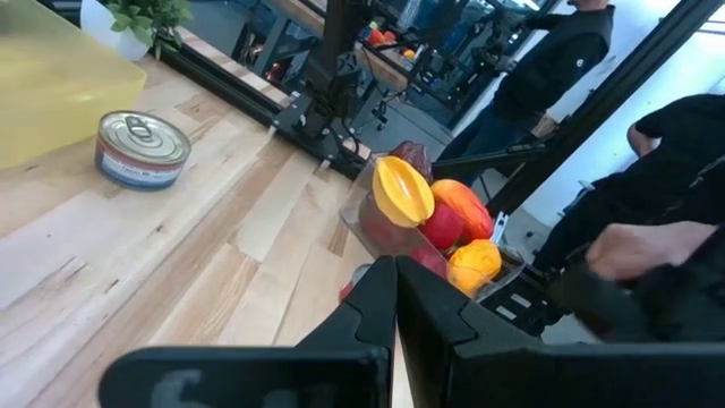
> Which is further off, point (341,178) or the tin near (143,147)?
Probably point (341,178).
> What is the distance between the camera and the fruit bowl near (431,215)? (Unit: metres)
It's roughly 0.509 metres from the lens.
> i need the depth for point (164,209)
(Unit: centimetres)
The depth is 38.2 centimetres.
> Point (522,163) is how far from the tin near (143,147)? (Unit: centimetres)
Best guess: 56.2 centimetres.
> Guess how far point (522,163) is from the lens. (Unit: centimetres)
63.2 centimetres, roughly.
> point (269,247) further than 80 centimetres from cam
nope
